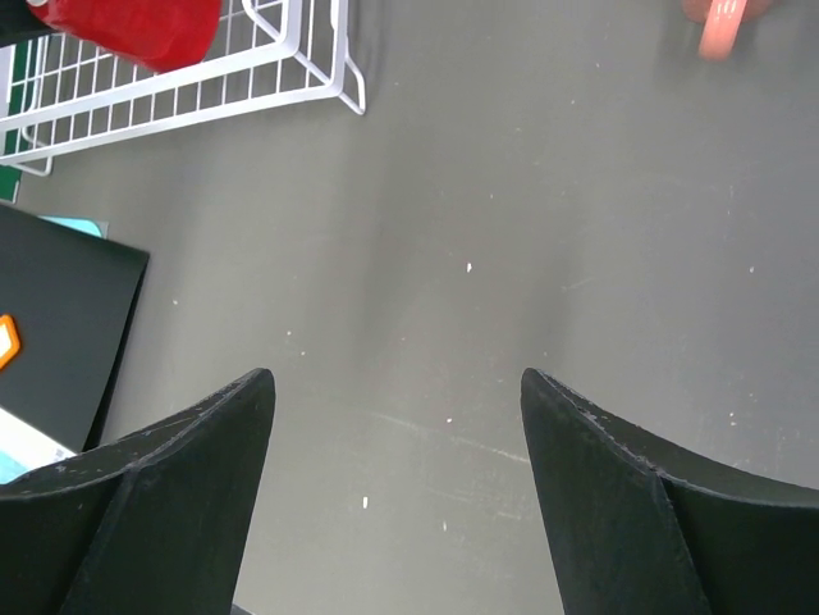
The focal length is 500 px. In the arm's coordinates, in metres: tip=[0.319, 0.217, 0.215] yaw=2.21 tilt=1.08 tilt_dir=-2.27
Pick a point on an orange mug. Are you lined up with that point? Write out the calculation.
Orange mug: pixel (718, 32)
Going straight down, the gripper lands at: (518, 386)
Gap right in the picture ≈ 0.115 m
Gap up in the picture ≈ 0.166 m
Picture right, in the arm's axes = (cos(yaw), sin(yaw)) = (cos(2.21), sin(2.21)) = (-0.597, 0.803)
Picture up, in the arm's axes = (-sin(yaw), cos(yaw)) = (-0.803, -0.597)
Move = gap right × picture right + gap up × picture up = 0.115 × (-0.597, 0.803) + 0.166 × (-0.803, -0.597) = (-0.202, -0.007) m
Goal = tip + move = (0.319, 0.217) + (-0.202, -0.007) = (0.117, 0.210) m
Length of the move = √((-0.202)² + (-0.007)²) = 0.202 m
Lined up (within 0.02 m)? 0.202 ≥ 0.02, so no
